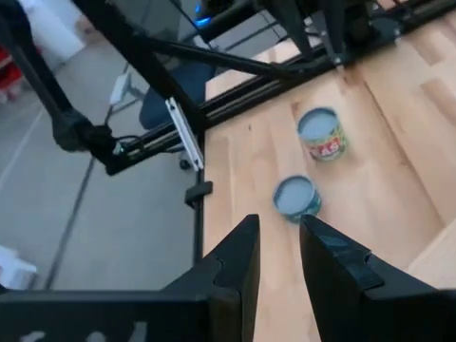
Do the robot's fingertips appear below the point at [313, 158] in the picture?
Yes.
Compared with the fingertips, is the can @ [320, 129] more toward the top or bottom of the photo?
The can @ [320, 129] is nearer the top of the photo than the fingertips.
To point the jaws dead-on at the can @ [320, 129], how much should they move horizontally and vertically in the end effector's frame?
To center the can @ [320, 129] on the tool axis, the gripper moves 8.5 centimetres right and 4.2 centimetres down.
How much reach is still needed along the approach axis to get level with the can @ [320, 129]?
Projected onto the approach axis, the distance from the fingertips to the can @ [320, 129] comes to 34.5 centimetres.
